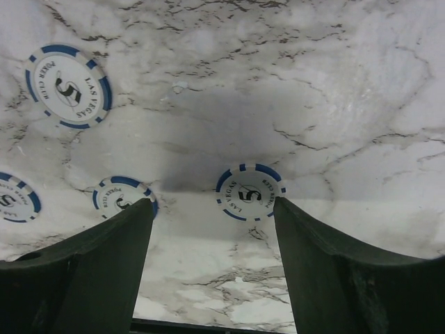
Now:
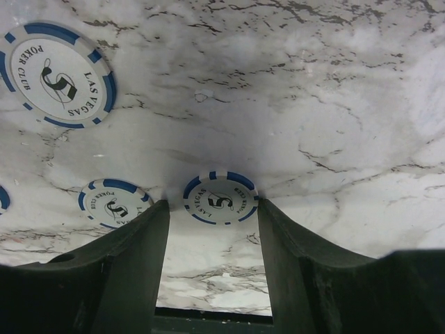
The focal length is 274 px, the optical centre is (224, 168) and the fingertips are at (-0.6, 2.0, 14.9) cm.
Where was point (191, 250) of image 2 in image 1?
[199, 250]
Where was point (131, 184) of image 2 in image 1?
[135, 180]
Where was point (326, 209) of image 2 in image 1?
[320, 193]
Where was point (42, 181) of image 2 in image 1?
[63, 183]
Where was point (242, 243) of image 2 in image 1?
[246, 239]
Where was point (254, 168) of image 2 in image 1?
[238, 153]
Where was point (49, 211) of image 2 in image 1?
[71, 214]
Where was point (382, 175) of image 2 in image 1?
[365, 149]
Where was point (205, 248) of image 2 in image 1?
[212, 248]
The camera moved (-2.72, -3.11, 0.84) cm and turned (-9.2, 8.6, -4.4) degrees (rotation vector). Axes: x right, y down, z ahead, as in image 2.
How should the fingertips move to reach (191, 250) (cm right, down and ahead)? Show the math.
In image 1: (199, 250)
Lens distortion: small
Corrected for the turn = (199, 250) rotated by (9.2, -8.6, 4.4) degrees = (154, 202)
Shift in y = 202 − 250 = -48 px
Pixels from centre = 202 − 168 = 34 px
Depth = (focal length × move down − pixels from centre × move ahead) / shift = (274 × (-3.11) − 34 × 0.84) / (-48) = (-852.14 − 28.56) / (-48) = -880.7 / (-48) = 18.3 cm
Right of the camera = (x − centre x) × depth / focal length = (191 − 224) × 18.3 / 274 = -2.2 cm
Down from the camera = (y − centre y) × depth / focal length = (250 − 168) × 18.3 / 274 = 5.5 cm
Offset = (right, down, depth) − fingertips = (-2.2, 5.5, 18.3) − (-0.6, 2.0, 14.9) = (-1.6, 3.5, 3.4) cm
Would closing now pinch that exact spot? no
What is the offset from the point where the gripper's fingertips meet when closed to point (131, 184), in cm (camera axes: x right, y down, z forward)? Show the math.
In image 1: (135, 180)
Lens distortion: small
Corrected for the turn = (135, 180) rotated by (9.2, -8.6, 4.4) degrees = (87, 126)
Shift in y = 126 − 184 = -58 px
Pixels from centre = 126 − 168 = -42 px
Depth = (focal length × move down − pixels from centre × move ahead) / shift = (274 × (-3.11) − (-42) × 0.84) / (-58) = (-852.14 − (-35.28)) / (-58) = -816.86 / (-58) = 14.1 cm
Right of the camera = (x − centre x) × depth / focal length = (131 − 224) × 14.1 / 274 = -4.8 cm
Down from the camera = (y − centre y) × depth / focal length = (184 − 168) × 14.1 / 274 = 0.8 cm
Offset = (right, down, depth) − fingertips = (-4.8, 0.8, 14.1) − (-0.6, 2.0, 14.9) = (-4.2, -1.2, -0.8) cm
Would closing now pinch that exact spot? maybe
